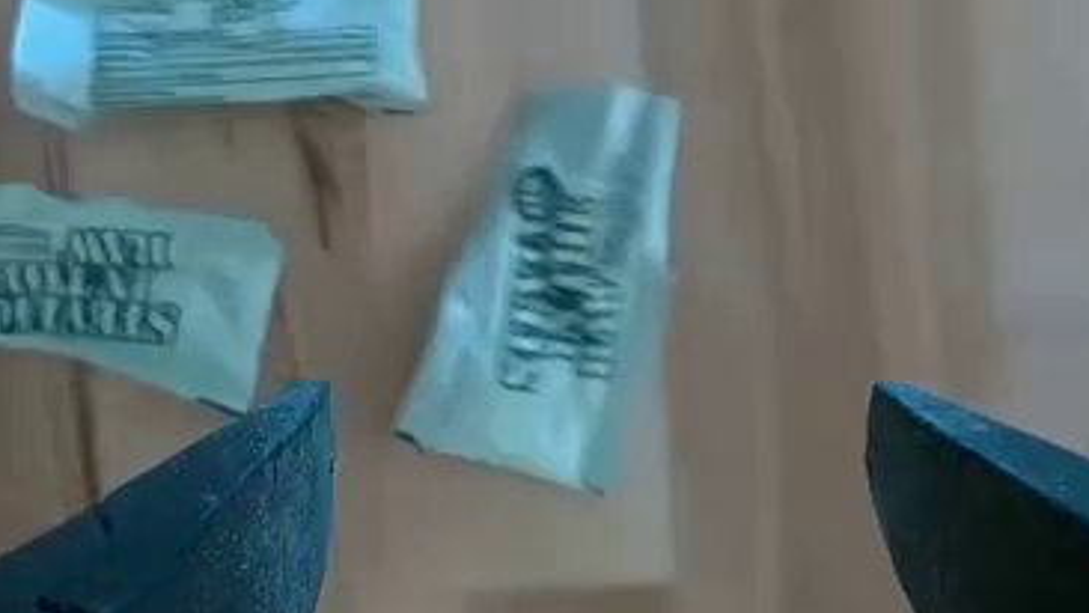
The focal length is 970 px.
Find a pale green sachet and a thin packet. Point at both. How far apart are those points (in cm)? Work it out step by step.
Pale green sachet: at (275, 22), depth ≈ 14.6 cm
Thin packet: at (540, 373), depth ≈ 14.8 cm
Offset in the image plane ≈ 6.7 cm
Depth offset = 14.8 - 14.6 = 0.2 cm
Total distance = √(offset in the image plane² + depth offset²) = √(6.7² + 0.2²) = 6.7 cm
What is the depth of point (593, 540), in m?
0.149
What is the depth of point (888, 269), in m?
0.150
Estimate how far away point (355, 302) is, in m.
0.151
